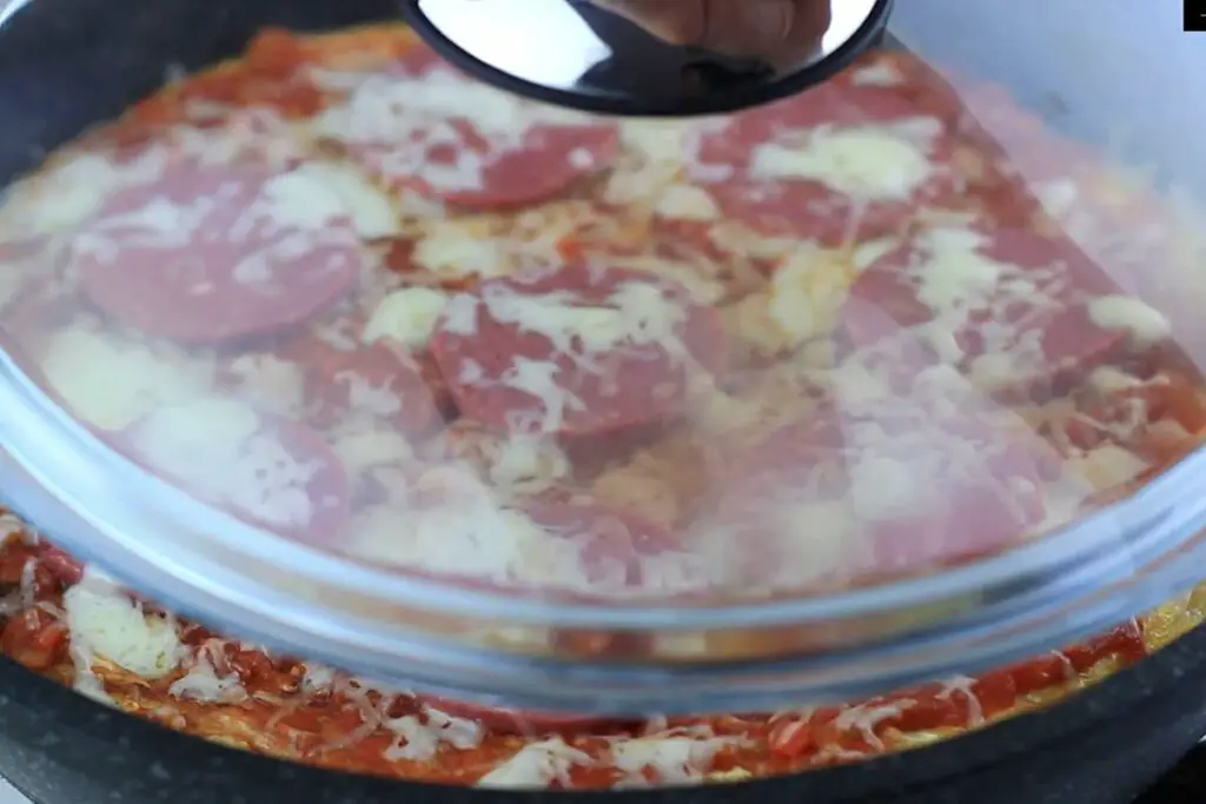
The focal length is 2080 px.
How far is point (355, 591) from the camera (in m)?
0.37
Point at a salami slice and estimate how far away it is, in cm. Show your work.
Location: (883, 492)
Edges: (719, 520), (1054, 463)
Apparent span = sqrt((1054 - 719)^2 + (520 - 463)^2) = 340 px
Physical span ≈ 6.5 cm
Depth = focal length * physical span / apparent span = 2080 * 6.5 / 340 = 39.8 cm
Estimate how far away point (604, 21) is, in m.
0.41
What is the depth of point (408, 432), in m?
0.40
